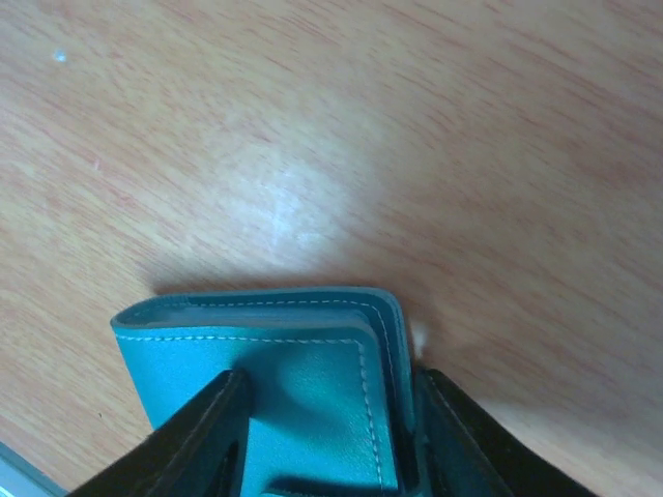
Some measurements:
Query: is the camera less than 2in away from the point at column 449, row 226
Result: no
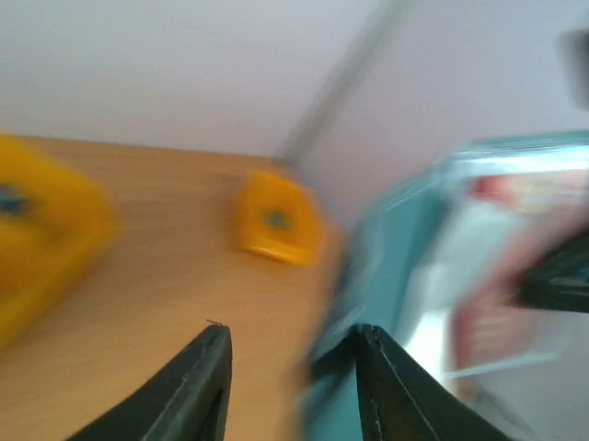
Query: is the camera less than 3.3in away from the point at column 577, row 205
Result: no
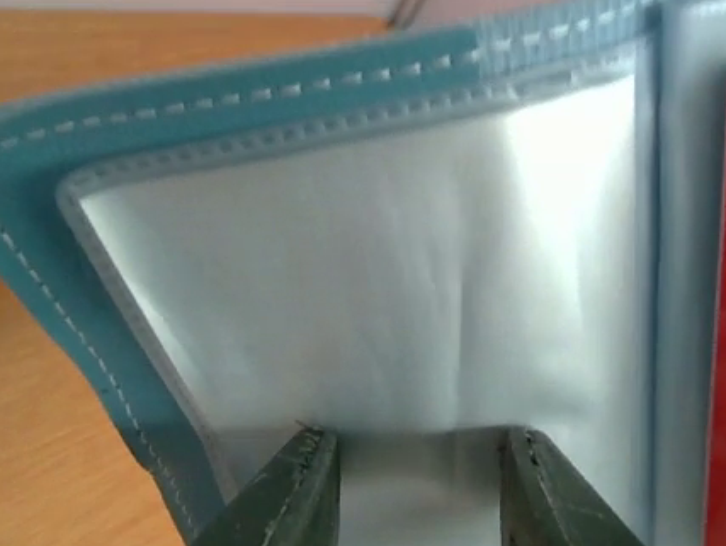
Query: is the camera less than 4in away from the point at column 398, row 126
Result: yes
